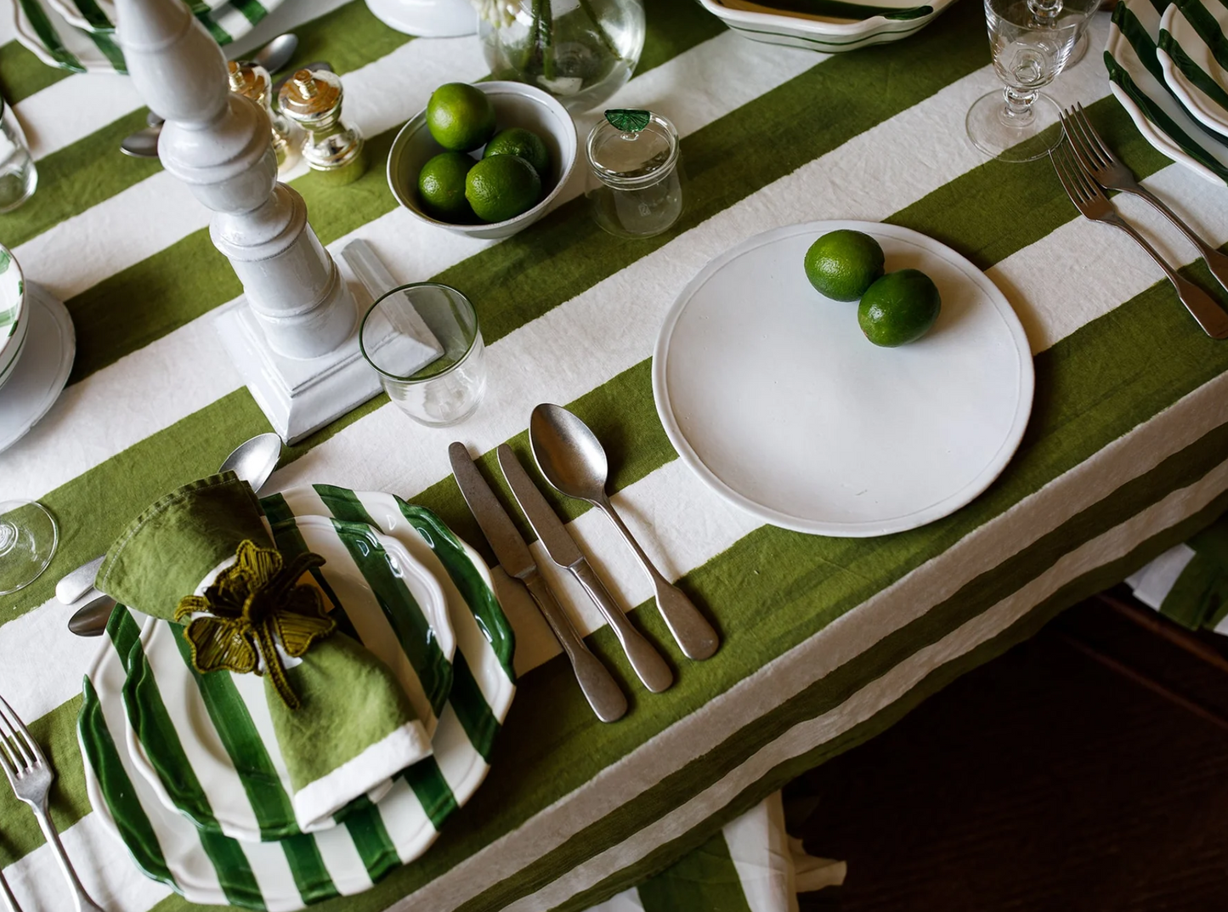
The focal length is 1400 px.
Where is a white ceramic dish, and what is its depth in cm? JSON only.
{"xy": [840, 388], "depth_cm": 96.9}
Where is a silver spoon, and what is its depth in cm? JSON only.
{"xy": [588, 484], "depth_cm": 95.4}
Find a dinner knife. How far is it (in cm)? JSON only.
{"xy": [537, 585], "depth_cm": 92.6}
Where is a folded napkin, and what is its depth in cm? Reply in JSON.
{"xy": [269, 640], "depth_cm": 84.8}
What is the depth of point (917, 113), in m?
1.085
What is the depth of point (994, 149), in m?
1.056
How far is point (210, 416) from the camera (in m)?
1.040
